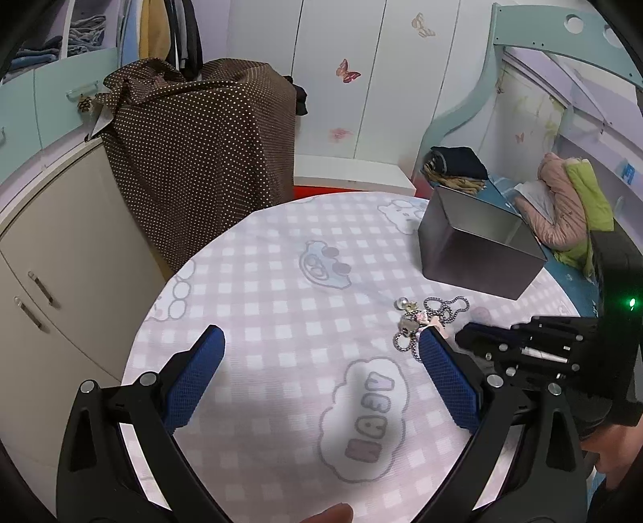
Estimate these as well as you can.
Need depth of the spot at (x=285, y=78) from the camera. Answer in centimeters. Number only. 78.1
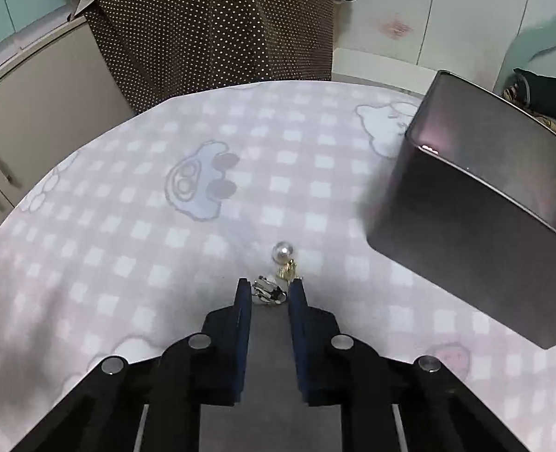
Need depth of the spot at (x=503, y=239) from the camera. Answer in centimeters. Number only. 8.5
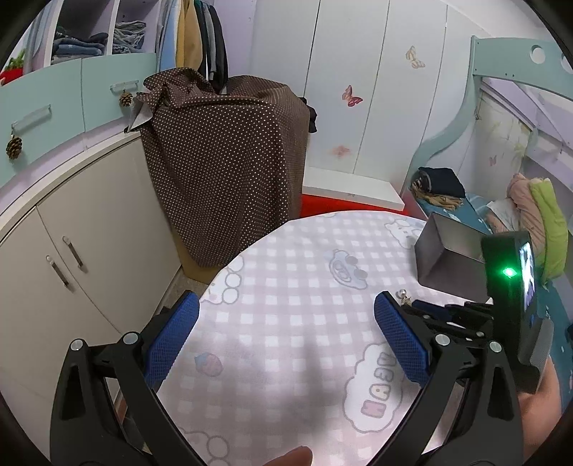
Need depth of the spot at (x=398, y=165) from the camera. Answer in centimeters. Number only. 127.3
